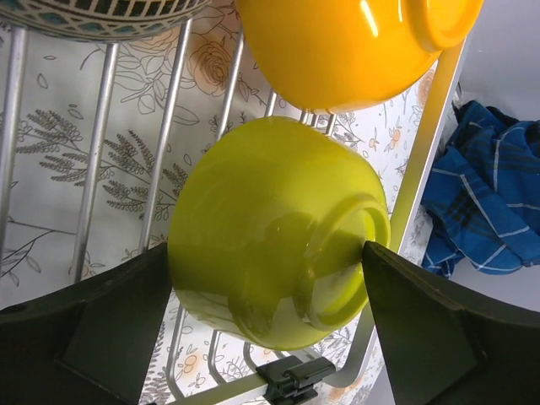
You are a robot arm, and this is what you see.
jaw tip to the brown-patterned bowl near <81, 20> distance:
10.5 centimetres
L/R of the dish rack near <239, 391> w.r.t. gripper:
left
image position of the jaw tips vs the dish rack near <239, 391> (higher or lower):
higher
